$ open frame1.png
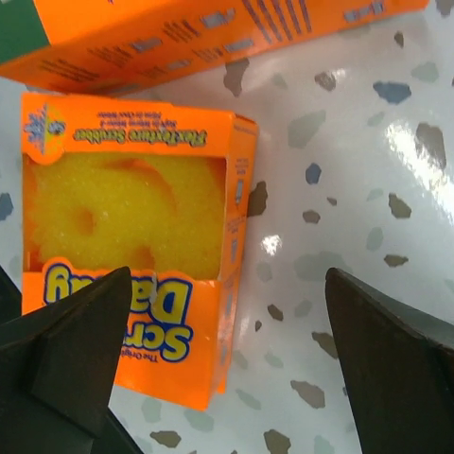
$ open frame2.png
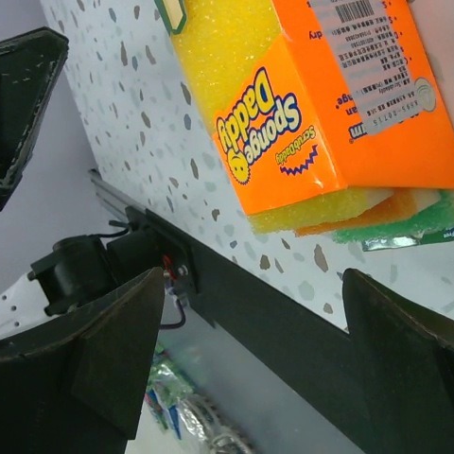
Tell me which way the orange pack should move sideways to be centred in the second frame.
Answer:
Left
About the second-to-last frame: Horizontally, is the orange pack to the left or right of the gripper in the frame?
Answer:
Left
